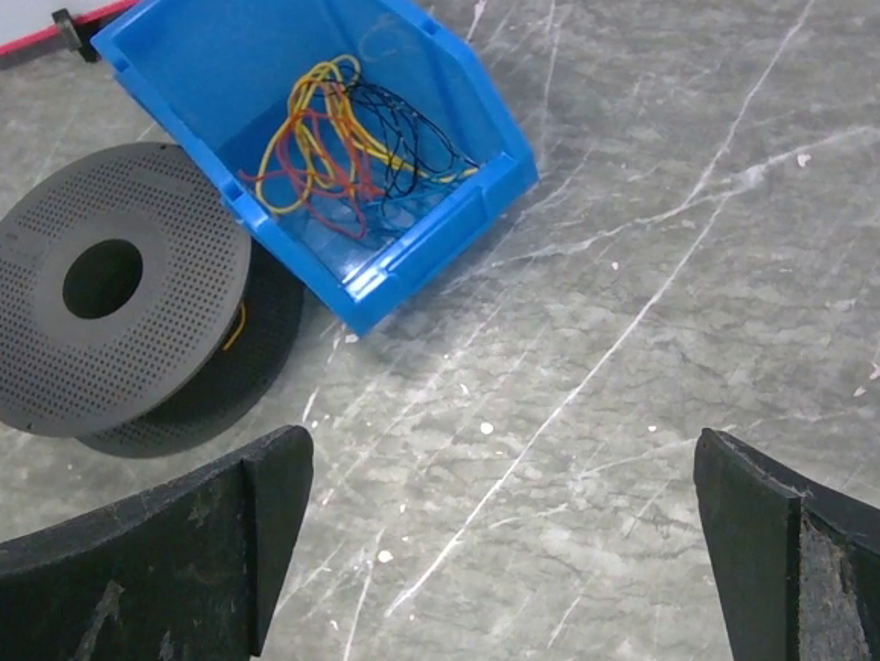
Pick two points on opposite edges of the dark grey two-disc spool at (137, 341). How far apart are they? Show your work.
True size ≈ 20.2 cm
Edges: (18, 205), (216, 431)
Size in the image = √((216 − 18)² + (431 − 205)²) = 300 px
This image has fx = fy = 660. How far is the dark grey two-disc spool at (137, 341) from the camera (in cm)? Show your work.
Distance from the camera = focal length × true size / size in the image = 660 × 20.2 / 300 = 44.4 cm
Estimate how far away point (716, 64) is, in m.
0.463
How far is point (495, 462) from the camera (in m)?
0.393
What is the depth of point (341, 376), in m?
0.428
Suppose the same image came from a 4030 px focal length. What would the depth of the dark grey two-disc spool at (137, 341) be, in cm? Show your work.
Distance from the camera = focal length × true size / size in the image = 4030 × 20.2 / 300 = 271.4 cm
